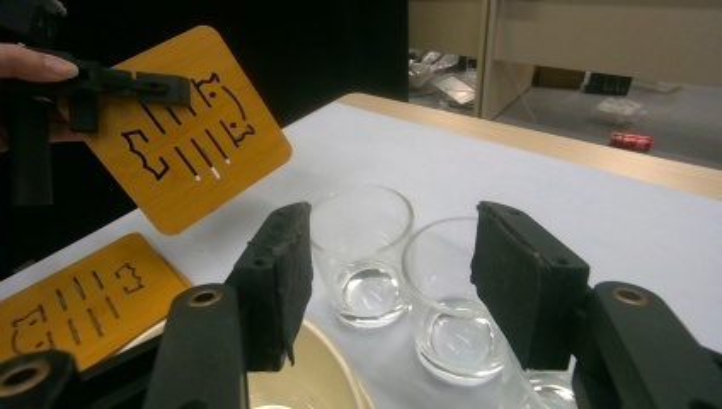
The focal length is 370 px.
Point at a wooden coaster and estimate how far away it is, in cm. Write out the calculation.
Location: (184, 155)
Edge pixels: (112, 173), (249, 82)
Size in pixels = √((249 − 112)² + (173 − 82)²) = 164 px
Real size ≈ 13.9 cm
Depth = focal length × real size ÷ size in pixels = 370 × 13.9 ÷ 164 = 31.4 cm
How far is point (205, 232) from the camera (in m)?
0.390
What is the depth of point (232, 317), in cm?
6.1
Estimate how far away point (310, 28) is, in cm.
115.2
